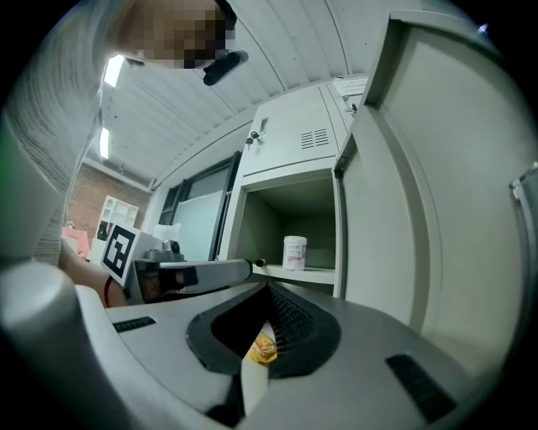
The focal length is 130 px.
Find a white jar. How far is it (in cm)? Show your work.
Position in the image: (294, 251)
Edges: (293, 270), (295, 236)
Size in pixels = √((295 - 293)² + (270 - 236)²) = 34 px
True size ≈ 7.6 cm
Distance = focal length · true size / size in pixels = 130 · 7.6 / 34 = 29.1 cm
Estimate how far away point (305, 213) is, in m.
0.584
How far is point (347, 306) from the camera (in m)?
0.065
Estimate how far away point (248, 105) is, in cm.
133.7
